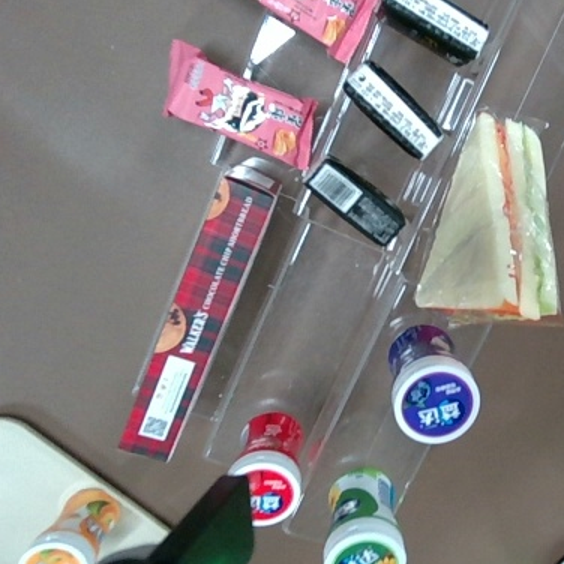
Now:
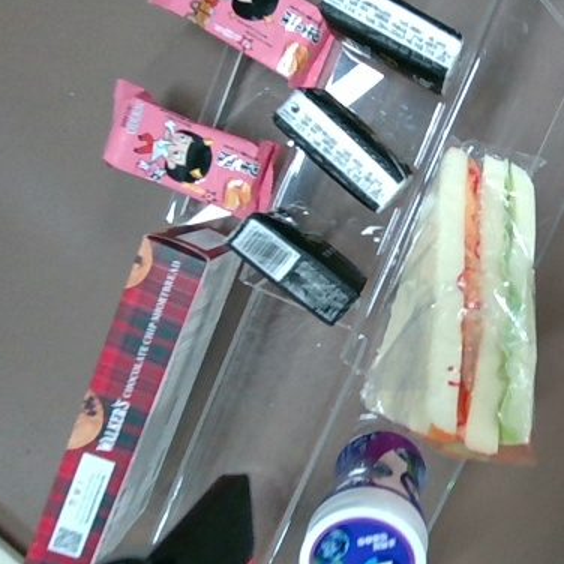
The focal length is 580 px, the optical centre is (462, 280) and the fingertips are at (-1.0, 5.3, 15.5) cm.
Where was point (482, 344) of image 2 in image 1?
[523, 251]
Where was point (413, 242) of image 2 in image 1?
[453, 183]
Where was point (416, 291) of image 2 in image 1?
[467, 218]
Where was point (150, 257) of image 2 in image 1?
[228, 194]
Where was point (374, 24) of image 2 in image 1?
[424, 15]
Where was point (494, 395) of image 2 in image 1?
[534, 284]
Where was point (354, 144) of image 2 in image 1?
[406, 107]
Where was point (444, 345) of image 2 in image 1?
[503, 251]
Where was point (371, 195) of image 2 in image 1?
[417, 147]
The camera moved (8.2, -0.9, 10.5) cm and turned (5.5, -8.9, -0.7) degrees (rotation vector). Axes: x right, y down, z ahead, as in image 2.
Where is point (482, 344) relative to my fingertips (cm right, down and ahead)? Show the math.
Same point in image 1: (523, 251)
Lens distortion: small
Without the rotation = (523, 251) rotated by (-5.5, 8.9, 0.7) degrees = (616, 308)
Shift in x = 616 - 482 = 134 px
Pixels from centre = 616 - 462 = 154 px
Depth = (focal length × move right - pixels from centre × move ahead) / shift = (580 × 8.2 - 154 × 10.5) / 134 = (4756 - 1617) / 134 = 3139 / 134 = 23.4 cm
Right of the camera = (x - centre x) × depth / focal length = (482 - 462) × 23.4 / 580 = 0.8 cm
Down from the camera = (y - centre y) × depth / focal length = (344 - 280) × 23.4 / 580 = 2.6 cm
Offset = (right, down, depth) - fingertips = (0.8, 2.6, 23.4) - (-1.0, 5.3, 15.5) = (1.8, -2.7, 7.9) cm
Between the fingers? no
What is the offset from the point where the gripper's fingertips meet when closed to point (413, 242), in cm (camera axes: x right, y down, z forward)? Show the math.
Same point in image 1: (453, 183)
Lens distortion: small
Without the rotation = (453, 183) rotated by (-5.5, 8.9, 0.7) degrees = (544, 239)
Shift in x = 544 - 413 = 131 px
Pixels from centre = 544 - 462 = 82 px
Depth = (focal length × move right - pixels from centre × move ahead) / shift = (580 × 8.2 - 82 × 10.5) / 131 = (4756 - 861) / 131 = 3895 / 131 = 29.7 cm
Right of the camera = (x - centre x) × depth / focal length = (413 - 462) × 29.7 / 580 = -2.5 cm
Down from the camera = (y - centre y) × depth / focal length = (242 - 280) × 29.7 / 580 = -1.9 cm
Offset = (right, down, depth) - fingertips = (-2.5, -1.9, 29.7) - (-1.0, 5.3, 15.5) = (-1.5, -7.2, 14.2) cm
Between the fingers? no
